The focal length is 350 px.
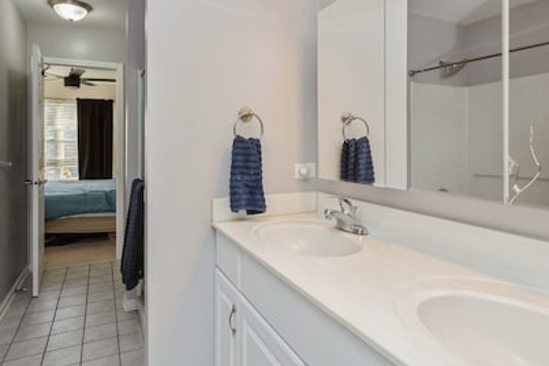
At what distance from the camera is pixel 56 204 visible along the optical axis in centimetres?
419

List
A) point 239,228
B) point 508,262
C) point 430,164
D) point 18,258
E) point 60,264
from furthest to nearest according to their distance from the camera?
1. point 60,264
2. point 18,258
3. point 239,228
4. point 430,164
5. point 508,262

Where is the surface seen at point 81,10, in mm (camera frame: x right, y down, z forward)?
(-1752, -1567, 2964)

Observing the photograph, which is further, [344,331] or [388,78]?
[388,78]

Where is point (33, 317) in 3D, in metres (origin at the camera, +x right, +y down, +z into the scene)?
(-1.76, 0.96, 2.60)

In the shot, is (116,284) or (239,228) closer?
(239,228)

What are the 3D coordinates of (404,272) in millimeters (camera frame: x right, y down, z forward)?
(372, 250, 1073)

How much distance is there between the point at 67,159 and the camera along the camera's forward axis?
6.00 m

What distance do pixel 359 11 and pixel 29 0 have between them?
3.07m

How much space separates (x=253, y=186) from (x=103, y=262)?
9.68ft

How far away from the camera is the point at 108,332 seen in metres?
2.42

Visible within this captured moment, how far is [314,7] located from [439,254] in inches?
50.4

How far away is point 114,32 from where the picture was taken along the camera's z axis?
12.2 feet

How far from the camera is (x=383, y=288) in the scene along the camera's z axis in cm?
95

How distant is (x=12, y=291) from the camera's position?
2.93m

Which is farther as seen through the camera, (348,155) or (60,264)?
(60,264)

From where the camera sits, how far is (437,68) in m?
1.19

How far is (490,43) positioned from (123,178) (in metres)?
3.44

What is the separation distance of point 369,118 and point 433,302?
2.61 ft

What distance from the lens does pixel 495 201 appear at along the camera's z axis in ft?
3.50

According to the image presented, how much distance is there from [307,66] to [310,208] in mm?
723

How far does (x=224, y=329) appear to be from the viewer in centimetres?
151

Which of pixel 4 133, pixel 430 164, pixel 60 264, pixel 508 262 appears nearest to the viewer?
pixel 508 262
